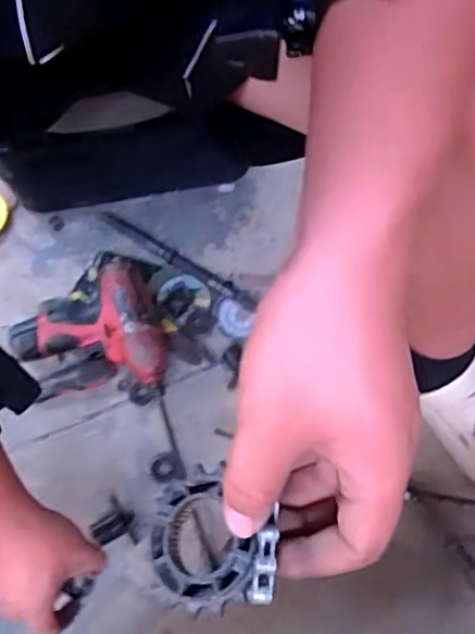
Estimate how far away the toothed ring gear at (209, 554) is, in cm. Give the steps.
Opposite edges: (214, 473), (214, 610)
Real size ≈ 6.1 cm
Size in pixels = 610 - 473 = 137 px
Focal length ≈ 640 px
Depth = focal length * real size / size in pixels = 640 * 6.1 / 137 = 28.5 cm
